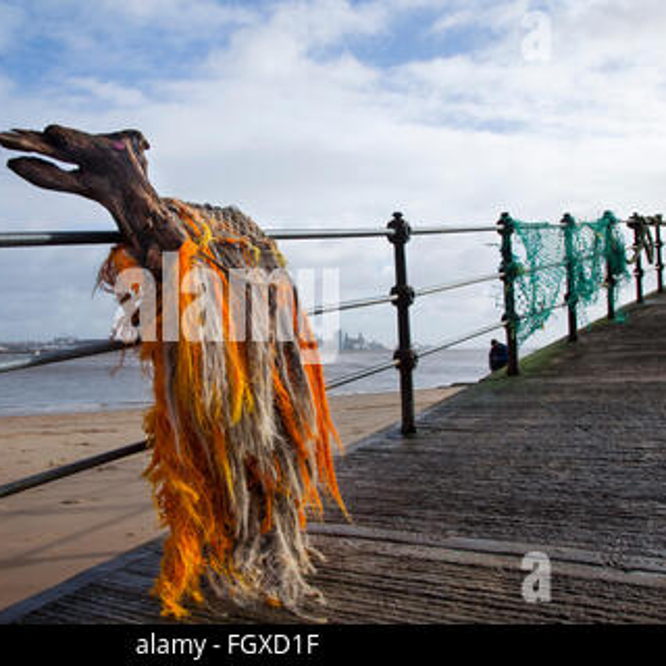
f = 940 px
Input: For a 0.1 meters opening, is the railing post at (404, 321) narrow enough?
Output: Yes
Input: How long do you think the railing post at (404, 321) is?
Output: Roughly 1.03 meters
Input: the depth at the railing post at (404, 321)?
Output: Roughly 4.42 meters
